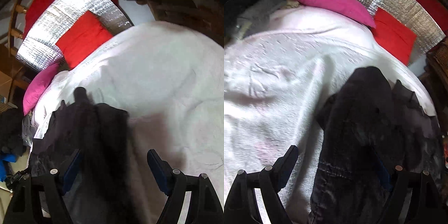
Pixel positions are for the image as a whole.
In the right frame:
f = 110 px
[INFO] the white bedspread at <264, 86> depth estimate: 0.155 m
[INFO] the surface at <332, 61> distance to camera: 0.247 m
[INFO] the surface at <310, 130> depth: 0.143 m
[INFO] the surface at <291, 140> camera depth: 0.131 m
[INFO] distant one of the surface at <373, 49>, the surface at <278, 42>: the surface at <373, 49>
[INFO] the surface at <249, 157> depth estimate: 0.104 m
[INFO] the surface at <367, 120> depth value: 0.134 m
